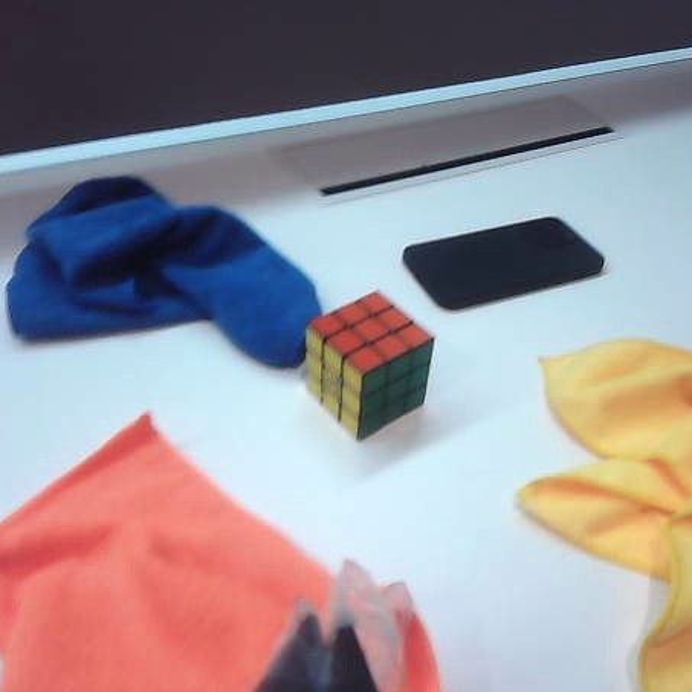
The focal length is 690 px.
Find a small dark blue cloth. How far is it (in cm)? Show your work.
Position in the image: (115, 258)
Endpoints: (24, 252), (311, 283)
Size in pixels = √((311 - 24)² + (283 - 252)²) = 289 px
True size ≈ 20.9 cm
Depth = focal length · true size / size in pixels = 690 · 20.9 / 289 = 49.9 cm
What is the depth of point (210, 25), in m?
0.614
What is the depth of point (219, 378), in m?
0.460
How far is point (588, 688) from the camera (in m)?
0.332
